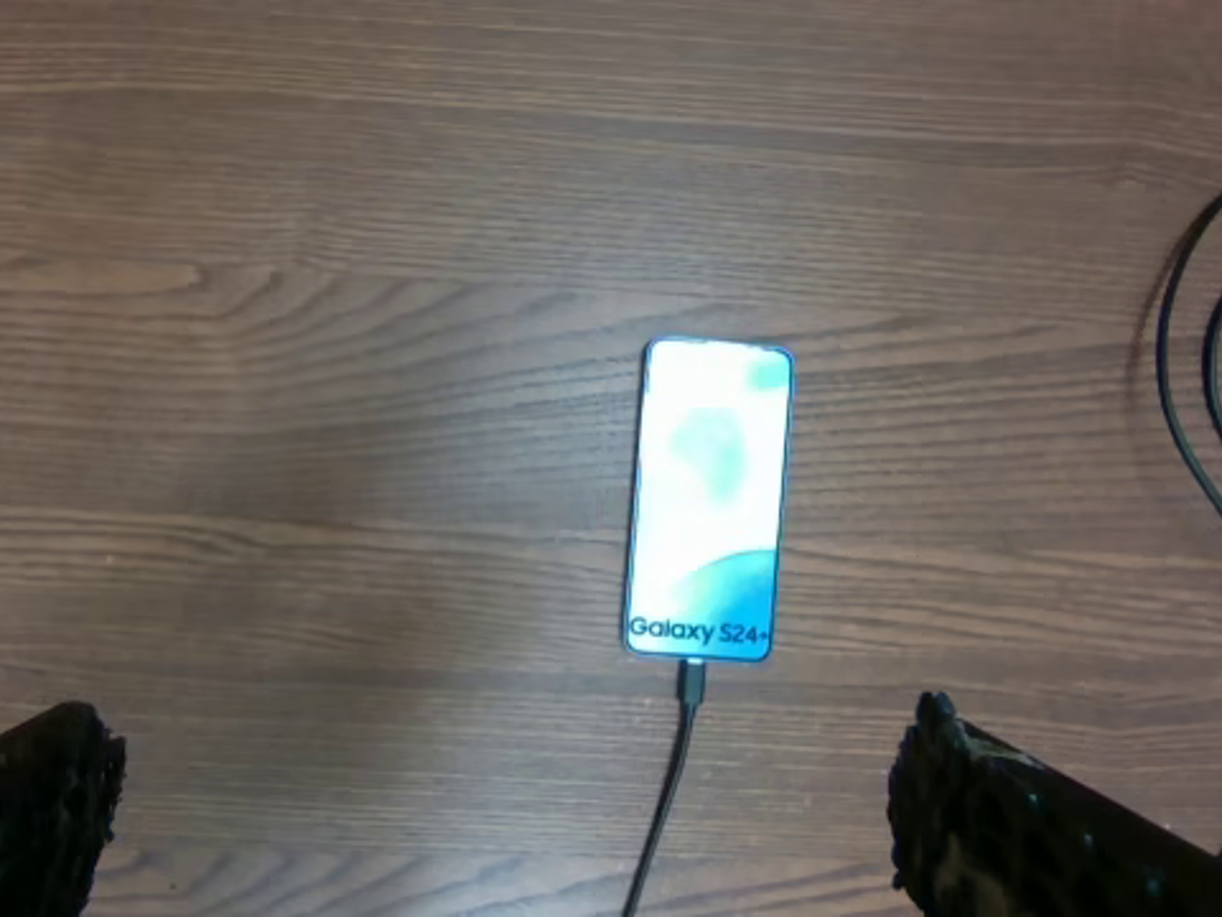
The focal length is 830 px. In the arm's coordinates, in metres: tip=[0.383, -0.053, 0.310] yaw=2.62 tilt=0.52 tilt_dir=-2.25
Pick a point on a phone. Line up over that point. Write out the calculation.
Phone: at (714, 403)
Where the gripper would land: (454, 561)
Error right in the image ~ 0.127 m
Error up in the image ~ 0.080 m
Image right, in the arm's axes = (cos(yaw), sin(yaw)) = (cos(2.62), sin(2.62)) = (-0.867, 0.498)
Image up, in the arm's axes = (-sin(yaw), cos(yaw)) = (-0.498, -0.867)
Move = error right * image right + error up * image up = 0.127 * (-0.867, 0.498) + 0.080 * (-0.498, -0.867) = (-0.150, -0.006) m
Target = tip + move = (0.383, -0.053) + (-0.150, -0.006) = (0.233, -0.059) m
Length of the move = sqrt((-0.150)**2 + (-0.006)**2) = 0.150 m
Lined up before the move (within 0.02 m)? 0.150 >= 0.02, so no
